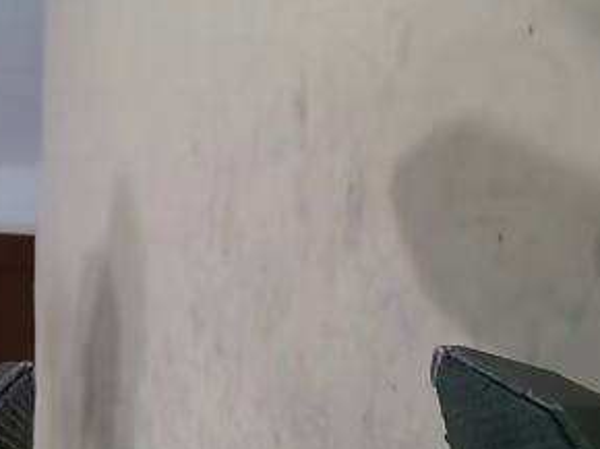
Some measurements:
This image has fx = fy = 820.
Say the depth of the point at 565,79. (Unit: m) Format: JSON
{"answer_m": 0.119}

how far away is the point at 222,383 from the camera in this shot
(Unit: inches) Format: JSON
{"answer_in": 9.1}

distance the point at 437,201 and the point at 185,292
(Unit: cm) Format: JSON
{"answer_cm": 14.4}

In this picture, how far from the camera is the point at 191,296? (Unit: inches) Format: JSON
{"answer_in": 10.4}

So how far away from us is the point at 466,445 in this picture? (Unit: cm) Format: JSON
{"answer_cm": 9.6}

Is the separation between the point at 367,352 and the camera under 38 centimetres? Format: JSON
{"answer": true}

